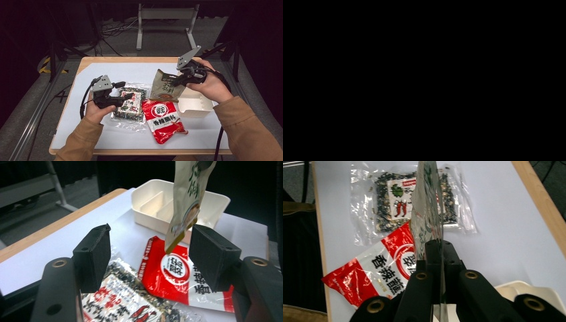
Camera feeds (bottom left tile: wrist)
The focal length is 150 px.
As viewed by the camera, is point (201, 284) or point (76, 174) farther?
point (76, 174)

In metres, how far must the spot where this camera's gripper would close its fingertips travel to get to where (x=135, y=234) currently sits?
0.299

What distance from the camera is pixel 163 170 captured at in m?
1.038

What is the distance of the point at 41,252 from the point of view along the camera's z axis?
349 mm

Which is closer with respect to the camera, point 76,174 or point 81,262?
point 81,262

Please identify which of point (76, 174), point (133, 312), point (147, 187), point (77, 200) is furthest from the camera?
point (76, 174)

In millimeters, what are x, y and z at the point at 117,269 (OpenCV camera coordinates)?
(-50, 57, 301)

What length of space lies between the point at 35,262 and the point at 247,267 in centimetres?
39.3

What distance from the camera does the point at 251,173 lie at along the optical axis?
2.100ft

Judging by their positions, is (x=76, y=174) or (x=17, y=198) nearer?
(x=17, y=198)

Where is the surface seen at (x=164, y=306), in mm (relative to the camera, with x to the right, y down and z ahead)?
(39, 110, 246)

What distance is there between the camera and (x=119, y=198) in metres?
0.563

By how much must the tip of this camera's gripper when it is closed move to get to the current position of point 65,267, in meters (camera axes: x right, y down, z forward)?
(-0.041, 0.017, -0.038)

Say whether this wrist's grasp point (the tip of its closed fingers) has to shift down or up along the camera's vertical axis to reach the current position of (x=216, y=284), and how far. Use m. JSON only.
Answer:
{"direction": "down", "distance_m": 0.029}

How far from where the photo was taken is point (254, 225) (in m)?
0.445

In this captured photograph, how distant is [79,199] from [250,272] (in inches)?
85.61

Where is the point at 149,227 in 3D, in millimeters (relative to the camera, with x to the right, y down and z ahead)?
(24, -41, 413)

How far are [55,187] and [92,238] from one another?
75.06 inches

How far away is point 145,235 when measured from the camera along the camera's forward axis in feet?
1.317

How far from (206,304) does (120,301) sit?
0.148 m

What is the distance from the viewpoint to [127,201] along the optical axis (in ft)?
1.798

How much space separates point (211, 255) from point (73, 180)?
2691 mm

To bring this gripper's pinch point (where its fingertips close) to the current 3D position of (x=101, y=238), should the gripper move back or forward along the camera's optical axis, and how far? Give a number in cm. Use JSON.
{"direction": "back", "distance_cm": 1.9}

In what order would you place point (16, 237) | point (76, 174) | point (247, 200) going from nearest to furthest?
point (247, 200) → point (16, 237) → point (76, 174)

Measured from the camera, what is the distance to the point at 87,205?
548mm

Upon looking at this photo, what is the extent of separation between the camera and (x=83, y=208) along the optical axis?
534 millimetres

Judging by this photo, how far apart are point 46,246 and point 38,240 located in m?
0.054
